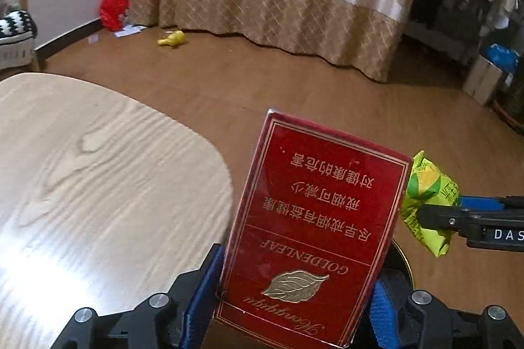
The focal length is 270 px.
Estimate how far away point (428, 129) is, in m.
1.269
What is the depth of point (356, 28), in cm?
134.8
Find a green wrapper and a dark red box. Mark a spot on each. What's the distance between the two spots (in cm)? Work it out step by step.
Green wrapper: pixel (429, 187), depth ≈ 19.9 cm
Dark red box: pixel (319, 205), depth ≈ 9.1 cm
Gap in the image plane ≈ 10.4 cm
Depth gap = 19.9 - 9.1 = 10.8 cm
Straight-line distance = √(gap in the image plane² + depth gap²) = √(10.4² + 10.8²) = 15.0 cm
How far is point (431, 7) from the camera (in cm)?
167.5
